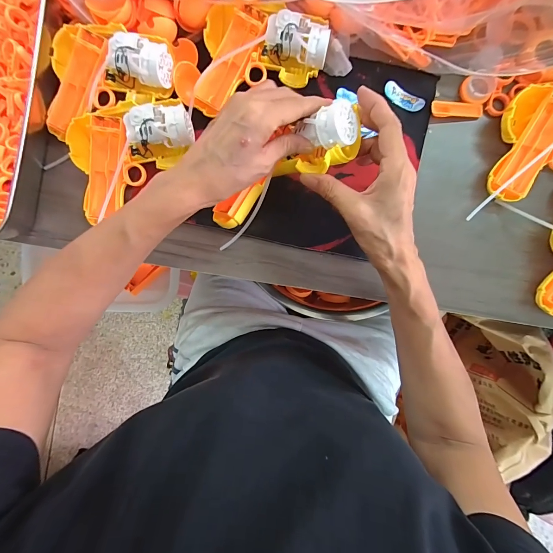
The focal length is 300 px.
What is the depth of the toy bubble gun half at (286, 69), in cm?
33.2
